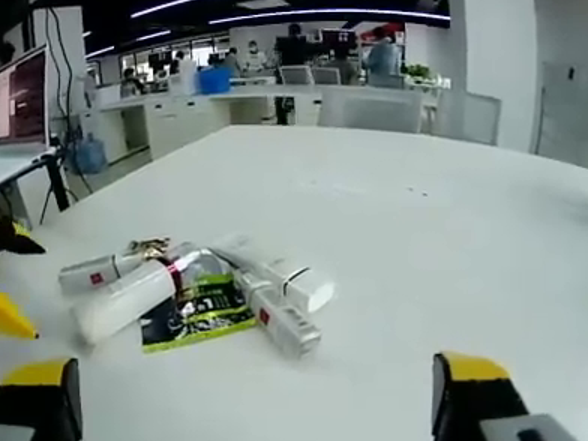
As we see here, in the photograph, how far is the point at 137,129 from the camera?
3606mm

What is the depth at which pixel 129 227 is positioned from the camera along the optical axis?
49.0 centimetres

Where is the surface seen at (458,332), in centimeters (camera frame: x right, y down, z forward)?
(17.3, 11.3, 28.1)

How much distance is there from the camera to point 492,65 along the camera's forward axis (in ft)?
6.361

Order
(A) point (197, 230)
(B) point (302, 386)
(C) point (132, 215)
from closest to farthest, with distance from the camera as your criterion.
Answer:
(B) point (302, 386)
(A) point (197, 230)
(C) point (132, 215)

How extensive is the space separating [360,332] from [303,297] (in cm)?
6.7

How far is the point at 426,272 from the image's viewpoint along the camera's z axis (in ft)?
1.229

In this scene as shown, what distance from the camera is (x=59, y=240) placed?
1.460 feet

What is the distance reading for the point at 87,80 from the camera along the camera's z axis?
3196 millimetres

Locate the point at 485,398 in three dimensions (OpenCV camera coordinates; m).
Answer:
(0.057, 0.050, 0.068)

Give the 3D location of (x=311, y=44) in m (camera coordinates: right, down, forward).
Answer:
(0.356, -2.897, 4.633)

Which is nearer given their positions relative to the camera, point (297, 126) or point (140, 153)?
point (297, 126)

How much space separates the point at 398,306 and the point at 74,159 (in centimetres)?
394.0

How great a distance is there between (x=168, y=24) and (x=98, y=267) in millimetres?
6190

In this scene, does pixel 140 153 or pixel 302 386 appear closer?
pixel 302 386

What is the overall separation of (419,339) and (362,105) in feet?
3.804

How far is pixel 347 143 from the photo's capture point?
94.7 cm

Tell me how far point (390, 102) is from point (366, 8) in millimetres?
5194

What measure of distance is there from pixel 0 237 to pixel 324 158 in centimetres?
71.7

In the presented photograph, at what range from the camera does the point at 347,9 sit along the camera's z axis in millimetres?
4980

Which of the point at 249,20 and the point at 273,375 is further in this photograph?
the point at 249,20

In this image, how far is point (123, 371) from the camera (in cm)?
23.8

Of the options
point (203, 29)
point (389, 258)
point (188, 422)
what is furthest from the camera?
point (203, 29)
